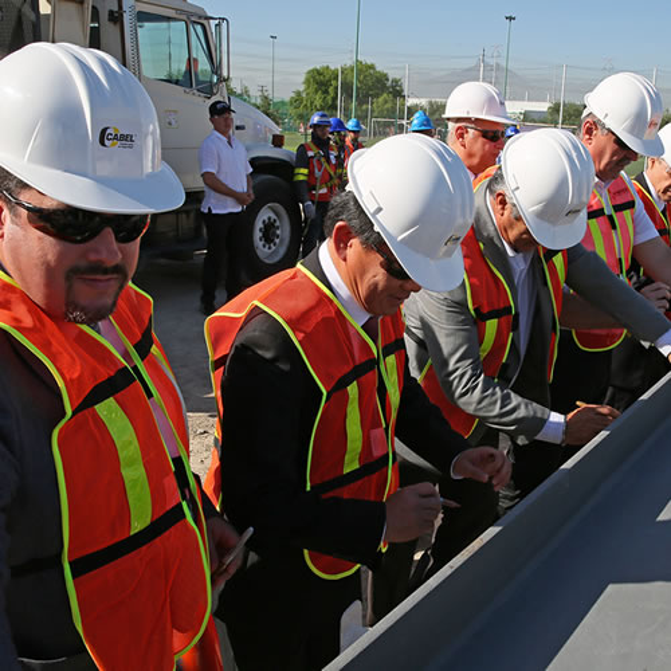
Who's farther from the camera here, pixel <32, 171> or the white hard hat located at <416, 204>?
The white hard hat located at <416, 204>.
How much farther from the camera is the man wearing white hard hat located at <477, 125> than the orange safety vest located at <340, 384>? Answer in meters. Roughly is fine.
1.2m.
Which has the lower depth value, pixel <490, 352> or the black sunglasses located at <487, 133>?
Pixel <490, 352>.
Give me the depth of pixel <281, 513>. Answer in meters. Roughly is fine.
1.9m.
